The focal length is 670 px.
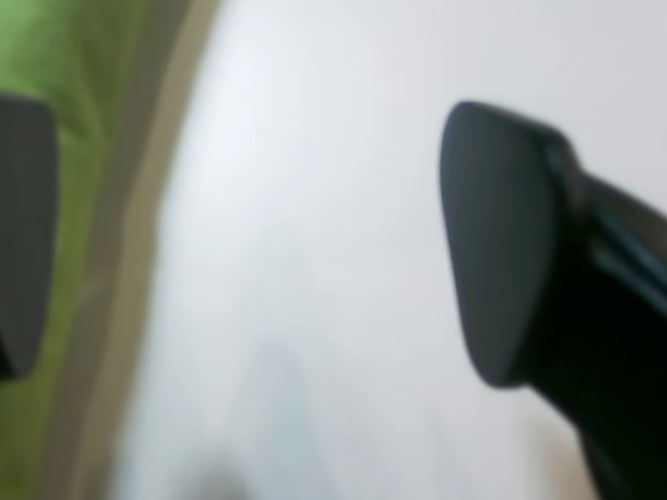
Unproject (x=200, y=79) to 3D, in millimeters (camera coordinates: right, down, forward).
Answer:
(-38, -49, 187)

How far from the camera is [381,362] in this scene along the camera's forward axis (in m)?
0.158

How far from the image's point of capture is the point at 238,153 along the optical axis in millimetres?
177

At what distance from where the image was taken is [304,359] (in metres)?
0.158

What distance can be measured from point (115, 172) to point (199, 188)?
2.5 cm

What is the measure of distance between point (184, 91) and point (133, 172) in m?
0.028

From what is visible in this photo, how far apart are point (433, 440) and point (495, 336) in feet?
0.232

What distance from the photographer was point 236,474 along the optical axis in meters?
0.150

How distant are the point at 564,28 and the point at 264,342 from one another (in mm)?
116

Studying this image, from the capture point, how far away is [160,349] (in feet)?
0.524

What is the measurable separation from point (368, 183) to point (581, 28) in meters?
0.073

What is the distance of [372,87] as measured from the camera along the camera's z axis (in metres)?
0.183

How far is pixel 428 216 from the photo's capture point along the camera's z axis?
0.170 m

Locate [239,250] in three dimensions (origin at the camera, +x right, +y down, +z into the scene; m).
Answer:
(-0.024, 0.000, 0.167)

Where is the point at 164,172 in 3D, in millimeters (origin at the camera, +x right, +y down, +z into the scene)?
(-46, -21, 176)

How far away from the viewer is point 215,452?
0.497ft

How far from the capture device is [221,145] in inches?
7.02

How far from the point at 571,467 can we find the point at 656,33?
11.4 centimetres
